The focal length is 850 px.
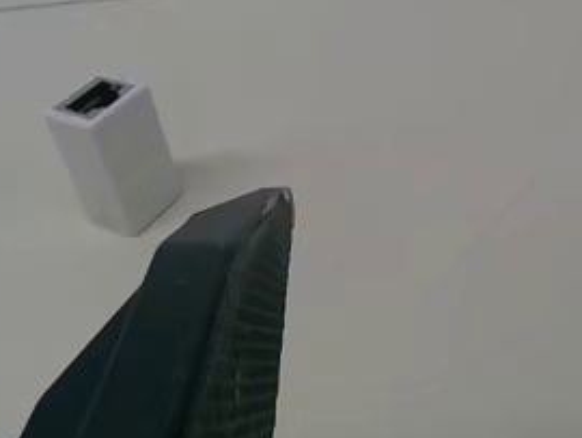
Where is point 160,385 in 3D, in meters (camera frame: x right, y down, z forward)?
(-0.010, 0.012, 0.067)

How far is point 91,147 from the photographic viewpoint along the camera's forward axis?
0.209 m

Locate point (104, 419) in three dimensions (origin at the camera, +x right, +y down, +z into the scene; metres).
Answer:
(-0.013, 0.015, 0.067)

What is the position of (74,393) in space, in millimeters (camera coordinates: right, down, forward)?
(-16, 13, 70)

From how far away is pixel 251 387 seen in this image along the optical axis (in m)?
0.080

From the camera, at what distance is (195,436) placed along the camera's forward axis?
6.6cm

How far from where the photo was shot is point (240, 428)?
0.077 metres

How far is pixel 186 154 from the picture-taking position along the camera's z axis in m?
0.243

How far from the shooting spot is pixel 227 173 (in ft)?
0.766

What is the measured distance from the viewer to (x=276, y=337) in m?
0.090

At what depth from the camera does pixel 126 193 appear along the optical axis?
0.218 meters

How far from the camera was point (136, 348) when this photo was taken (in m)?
0.071
